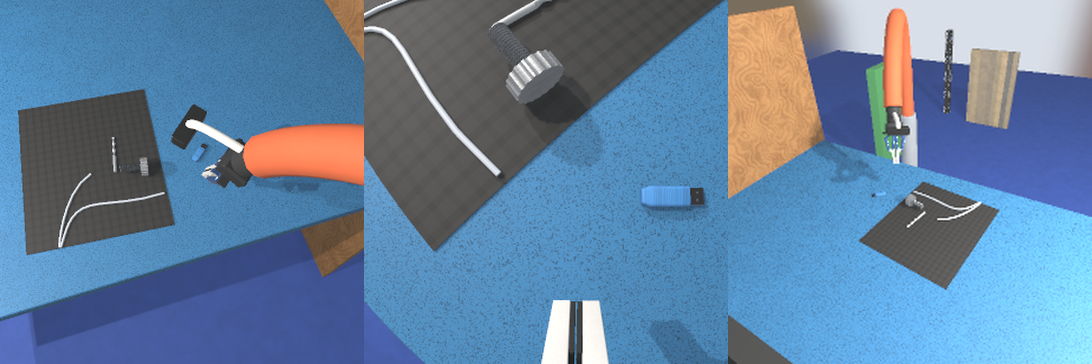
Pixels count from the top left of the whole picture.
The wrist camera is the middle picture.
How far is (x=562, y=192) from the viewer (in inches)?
8.50

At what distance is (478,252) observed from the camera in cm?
21.2

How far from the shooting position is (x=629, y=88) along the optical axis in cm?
22.4

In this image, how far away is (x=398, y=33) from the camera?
23.3cm

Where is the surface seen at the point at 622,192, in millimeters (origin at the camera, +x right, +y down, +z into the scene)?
(53, 7, 215)

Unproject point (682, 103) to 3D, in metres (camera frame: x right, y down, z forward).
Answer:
(0.105, -0.061, 0.222)

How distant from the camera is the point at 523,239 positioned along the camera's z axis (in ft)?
0.697

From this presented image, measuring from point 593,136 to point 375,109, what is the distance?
0.174m

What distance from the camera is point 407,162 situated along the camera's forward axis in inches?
8.62

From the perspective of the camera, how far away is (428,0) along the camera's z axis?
0.776 feet

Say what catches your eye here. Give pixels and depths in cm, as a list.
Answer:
- plug (670, 196): 20.5 cm
- bolt (531, 70): 18.5 cm

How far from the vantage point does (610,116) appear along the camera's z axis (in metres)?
0.222
